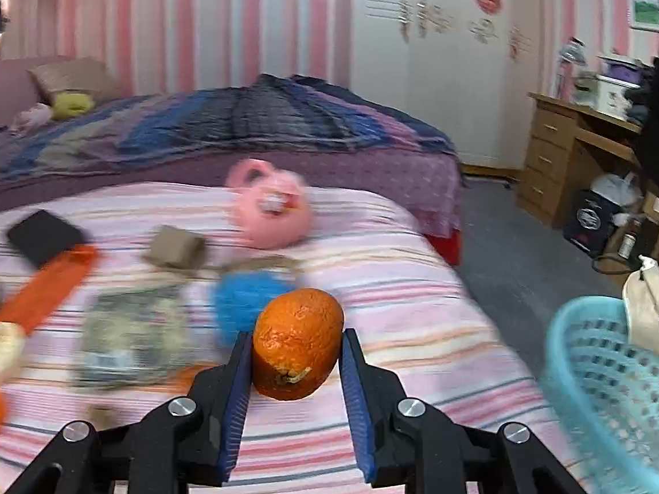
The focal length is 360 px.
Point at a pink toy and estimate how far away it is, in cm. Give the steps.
Location: (271, 211)
Edge pixels: (233, 208), (305, 196)
Span in the image = √((305 - 233)² + (208 - 196)²) = 73 px
Physical span ≈ 7.6 cm
Depth = focal length × physical span / span in the image = 360 × 7.6 / 73 = 37.5 cm
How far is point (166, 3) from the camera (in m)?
2.15
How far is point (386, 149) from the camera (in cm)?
90.7
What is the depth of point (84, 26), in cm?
212.0
